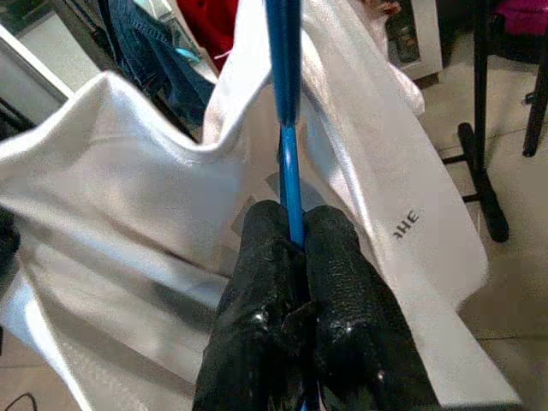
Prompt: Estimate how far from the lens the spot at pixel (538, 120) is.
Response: roughly 80 cm

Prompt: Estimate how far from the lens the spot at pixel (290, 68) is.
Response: roughly 7 cm

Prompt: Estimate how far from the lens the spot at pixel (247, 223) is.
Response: roughly 9 cm

